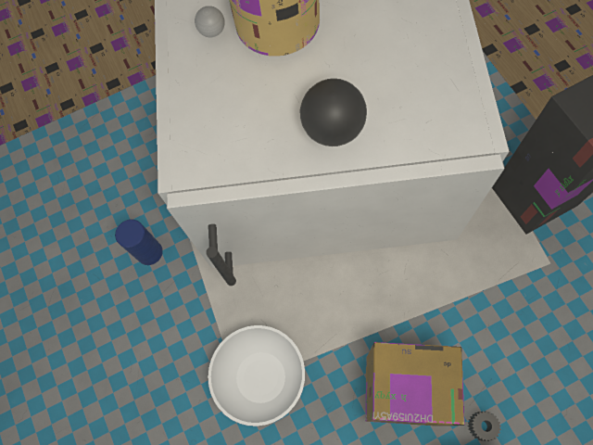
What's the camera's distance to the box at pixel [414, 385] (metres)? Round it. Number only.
0.50

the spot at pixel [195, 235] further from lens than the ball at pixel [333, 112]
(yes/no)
yes

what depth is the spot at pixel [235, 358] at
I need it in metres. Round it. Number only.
0.62

